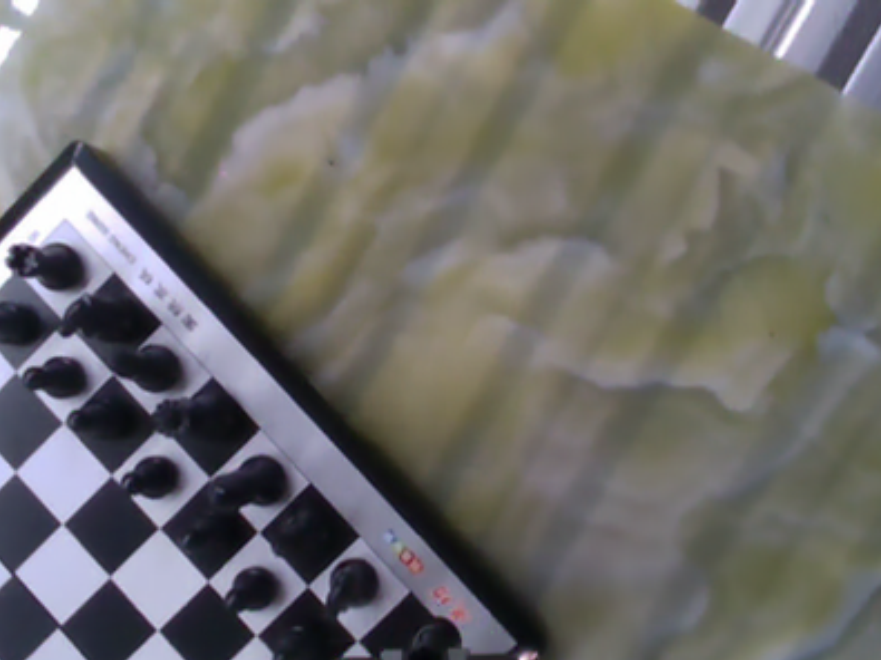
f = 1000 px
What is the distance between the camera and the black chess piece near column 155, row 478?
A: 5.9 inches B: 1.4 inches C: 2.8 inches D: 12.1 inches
D
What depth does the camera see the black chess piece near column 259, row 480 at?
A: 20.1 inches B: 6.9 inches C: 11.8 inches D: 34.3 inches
C
